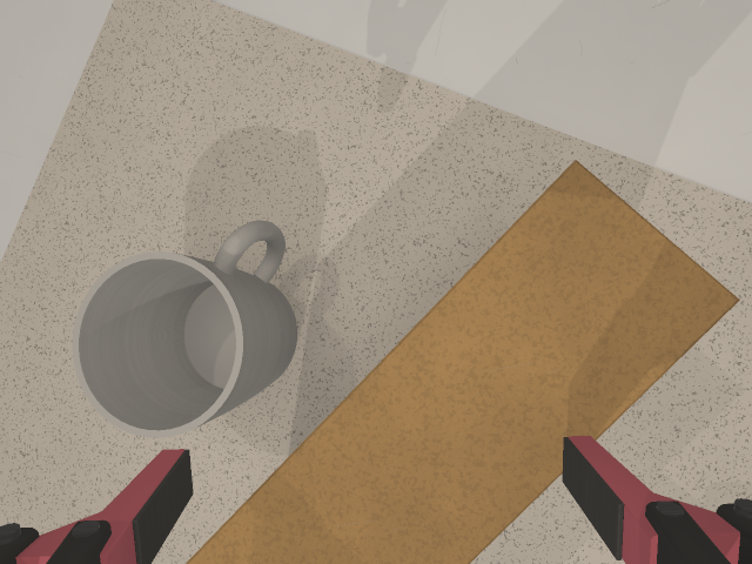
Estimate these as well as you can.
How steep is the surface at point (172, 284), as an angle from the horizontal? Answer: 87 degrees
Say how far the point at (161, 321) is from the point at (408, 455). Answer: 19.2 centimeters
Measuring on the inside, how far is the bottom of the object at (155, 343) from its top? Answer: 8.3 centimeters
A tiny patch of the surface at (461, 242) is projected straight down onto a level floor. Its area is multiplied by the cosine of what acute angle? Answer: 0 degrees
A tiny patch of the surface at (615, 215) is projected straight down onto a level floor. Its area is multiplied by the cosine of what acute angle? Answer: 0 degrees
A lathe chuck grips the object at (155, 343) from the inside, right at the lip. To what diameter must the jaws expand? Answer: 7.5 centimeters
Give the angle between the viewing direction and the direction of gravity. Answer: 9 degrees
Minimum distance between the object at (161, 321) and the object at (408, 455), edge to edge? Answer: 3.7 centimeters
